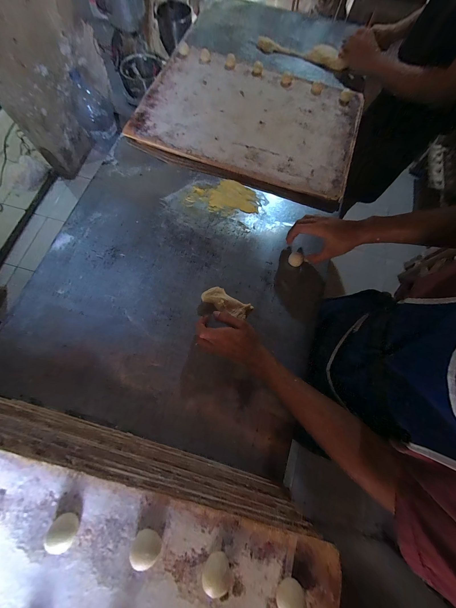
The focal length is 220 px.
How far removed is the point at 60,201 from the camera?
1.694 metres

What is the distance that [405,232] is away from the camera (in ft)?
1.256

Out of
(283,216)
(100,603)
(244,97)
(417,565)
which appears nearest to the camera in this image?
(417,565)

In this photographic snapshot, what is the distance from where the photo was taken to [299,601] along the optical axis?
0.251m

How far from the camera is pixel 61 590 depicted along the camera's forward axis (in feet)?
0.820

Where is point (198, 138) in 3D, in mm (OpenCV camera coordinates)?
(-80, -453, 598)

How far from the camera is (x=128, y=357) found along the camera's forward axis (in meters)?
0.440

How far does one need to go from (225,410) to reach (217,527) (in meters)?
0.169

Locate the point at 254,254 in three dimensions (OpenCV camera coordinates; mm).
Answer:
(63, -117, 518)

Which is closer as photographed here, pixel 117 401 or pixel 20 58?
pixel 117 401

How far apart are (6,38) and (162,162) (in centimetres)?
164.4

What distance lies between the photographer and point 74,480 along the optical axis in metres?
0.280

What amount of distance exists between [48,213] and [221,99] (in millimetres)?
1589

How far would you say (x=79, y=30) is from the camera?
143.5 cm

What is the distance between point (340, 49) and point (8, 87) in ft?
5.823

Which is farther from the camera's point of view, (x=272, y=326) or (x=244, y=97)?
(x=244, y=97)

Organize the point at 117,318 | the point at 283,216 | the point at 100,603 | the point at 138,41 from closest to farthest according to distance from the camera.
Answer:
the point at 100,603 → the point at 117,318 → the point at 283,216 → the point at 138,41

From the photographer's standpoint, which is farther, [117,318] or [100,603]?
[117,318]

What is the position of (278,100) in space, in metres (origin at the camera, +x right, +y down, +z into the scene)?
(0.150, -0.611, 0.655)

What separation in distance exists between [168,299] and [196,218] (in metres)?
0.214

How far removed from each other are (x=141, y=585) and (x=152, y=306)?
0.394m

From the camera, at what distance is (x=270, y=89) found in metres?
0.662

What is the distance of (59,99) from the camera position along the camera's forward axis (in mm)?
1440
